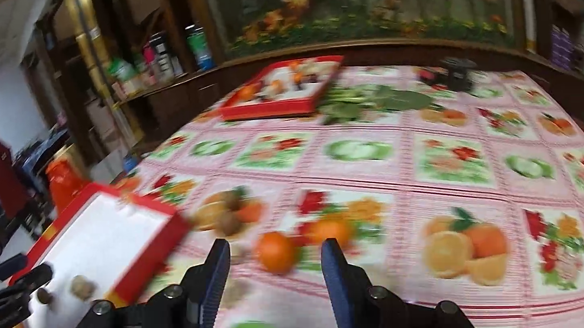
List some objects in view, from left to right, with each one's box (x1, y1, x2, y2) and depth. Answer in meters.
1. red and white tray: [219, 56, 343, 121], 0.394 m
2. orange fruit: [235, 198, 263, 223], 0.263 m
3. orange fruit: [256, 231, 297, 274], 0.179 m
4. orange fruit: [310, 217, 353, 249], 0.189 m
5. orange fruit: [419, 109, 443, 123], 0.319 m
6. orange fruit: [422, 216, 454, 238], 0.182 m
7. orange fruit: [422, 231, 472, 278], 0.158 m
8. orange fruit: [442, 109, 467, 126], 0.302 m
9. green leaf: [450, 219, 476, 232], 0.172 m
10. green leaf: [452, 207, 476, 222], 0.180 m

